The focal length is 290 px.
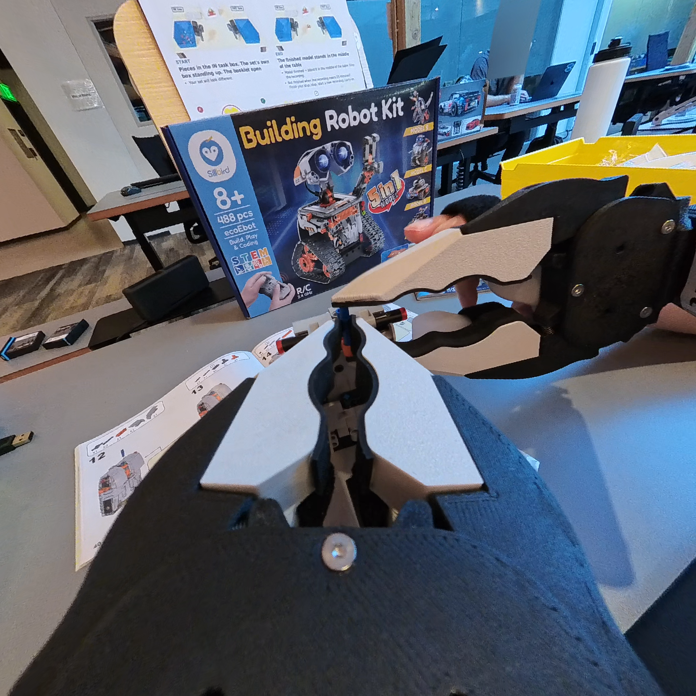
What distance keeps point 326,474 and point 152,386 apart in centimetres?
24.1

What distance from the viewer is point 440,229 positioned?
153 mm

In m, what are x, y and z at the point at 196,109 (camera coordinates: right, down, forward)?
(-0.191, -0.301, 0.369)

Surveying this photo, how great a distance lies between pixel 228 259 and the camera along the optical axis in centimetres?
36.2

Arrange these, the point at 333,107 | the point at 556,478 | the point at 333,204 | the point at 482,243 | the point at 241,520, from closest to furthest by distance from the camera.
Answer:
the point at 241,520 → the point at 482,243 → the point at 556,478 → the point at 333,107 → the point at 333,204

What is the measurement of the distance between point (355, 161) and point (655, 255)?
0.325 m

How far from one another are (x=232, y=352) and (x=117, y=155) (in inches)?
177.40

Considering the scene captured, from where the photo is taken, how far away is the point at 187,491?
6.4 cm

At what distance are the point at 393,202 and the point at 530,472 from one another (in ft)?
1.383

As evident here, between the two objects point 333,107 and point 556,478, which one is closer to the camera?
point 556,478

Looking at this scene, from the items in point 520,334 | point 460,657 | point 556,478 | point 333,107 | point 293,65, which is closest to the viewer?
point 460,657

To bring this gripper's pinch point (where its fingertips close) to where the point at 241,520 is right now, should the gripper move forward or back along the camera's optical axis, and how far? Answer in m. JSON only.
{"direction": "back", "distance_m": 0.093}

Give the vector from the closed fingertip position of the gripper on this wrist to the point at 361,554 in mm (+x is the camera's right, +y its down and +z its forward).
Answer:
(3, 50, -103)

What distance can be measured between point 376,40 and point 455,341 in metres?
4.792

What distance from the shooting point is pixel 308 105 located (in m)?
0.312

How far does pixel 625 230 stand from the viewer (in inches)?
5.06

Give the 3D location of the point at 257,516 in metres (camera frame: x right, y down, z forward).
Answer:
(-0.018, 0.034, 0.058)

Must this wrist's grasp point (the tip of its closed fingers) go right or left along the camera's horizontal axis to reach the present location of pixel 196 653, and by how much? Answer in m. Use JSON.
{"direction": "left", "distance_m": 0.020}

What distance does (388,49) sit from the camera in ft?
10.895

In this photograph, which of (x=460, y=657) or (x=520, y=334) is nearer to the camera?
(x=460, y=657)

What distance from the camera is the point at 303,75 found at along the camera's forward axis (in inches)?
16.54

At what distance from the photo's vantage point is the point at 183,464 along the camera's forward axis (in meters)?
0.069

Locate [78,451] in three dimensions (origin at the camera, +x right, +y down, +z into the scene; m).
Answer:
(-0.252, 0.096, 0.273)

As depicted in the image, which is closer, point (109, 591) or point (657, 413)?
point (109, 591)

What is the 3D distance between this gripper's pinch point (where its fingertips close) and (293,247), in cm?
27.4

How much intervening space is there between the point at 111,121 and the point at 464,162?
3798 millimetres

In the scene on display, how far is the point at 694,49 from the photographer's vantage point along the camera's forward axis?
3768 millimetres
